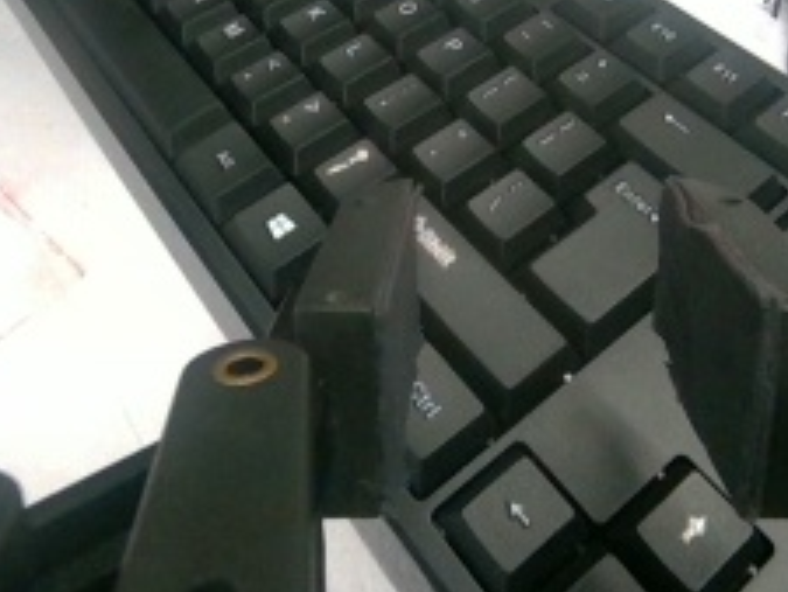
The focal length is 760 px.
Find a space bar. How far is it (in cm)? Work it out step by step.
Position in the image: (176, 106)
Edge pixels: (90, 53), (141, 10)
Span in pixels = √((141 - 90)² + (53 - 10)²) = 67 px
Actual span ≈ 1.7 cm
Distance = focal length × actual span / span in pixels = 760 × 1.7 / 67 = 19.3 cm
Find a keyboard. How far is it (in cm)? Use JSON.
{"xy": [330, 29], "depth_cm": 18.9}
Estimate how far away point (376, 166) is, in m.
0.161
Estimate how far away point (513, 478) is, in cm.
12.1
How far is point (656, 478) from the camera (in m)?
0.123
